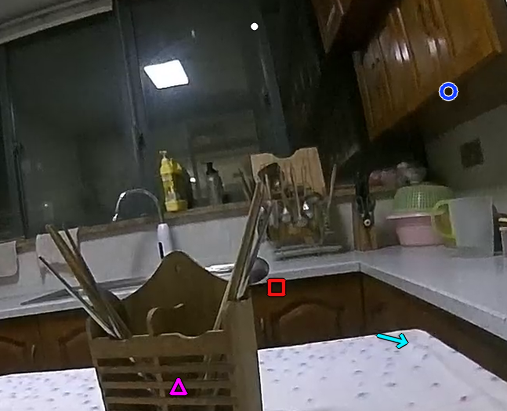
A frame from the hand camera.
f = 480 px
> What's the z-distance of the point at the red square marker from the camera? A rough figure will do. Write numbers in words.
one hundred forty-six centimetres
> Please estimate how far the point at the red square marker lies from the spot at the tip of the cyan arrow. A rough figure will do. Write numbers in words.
eighty-one centimetres
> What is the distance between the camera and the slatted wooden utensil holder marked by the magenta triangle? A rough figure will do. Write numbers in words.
forty centimetres
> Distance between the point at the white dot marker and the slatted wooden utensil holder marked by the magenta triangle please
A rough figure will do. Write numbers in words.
two hundred fourteen centimetres
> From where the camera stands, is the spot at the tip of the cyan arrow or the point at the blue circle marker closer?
the spot at the tip of the cyan arrow
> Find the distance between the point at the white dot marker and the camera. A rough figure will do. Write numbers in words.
two hundred twenty-seven centimetres
